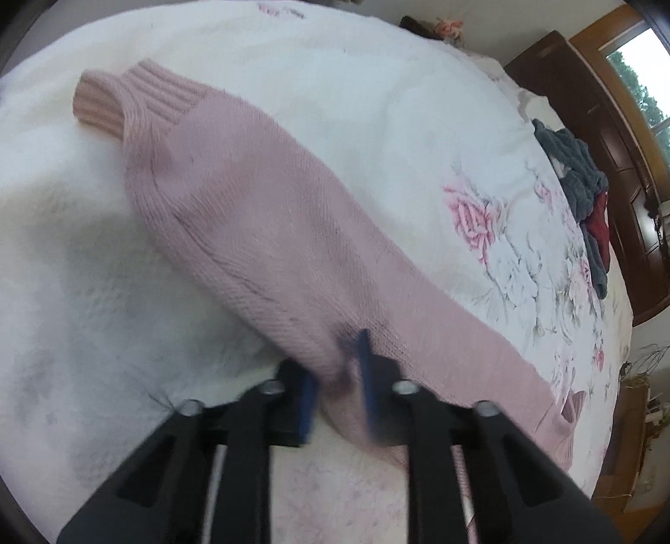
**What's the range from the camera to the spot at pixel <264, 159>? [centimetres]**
12.6 centimeters

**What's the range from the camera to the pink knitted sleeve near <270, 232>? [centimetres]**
11.6 centimeters

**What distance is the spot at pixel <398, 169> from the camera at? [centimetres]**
19.4 centimeters

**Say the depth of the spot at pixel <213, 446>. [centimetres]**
6.2 centimeters

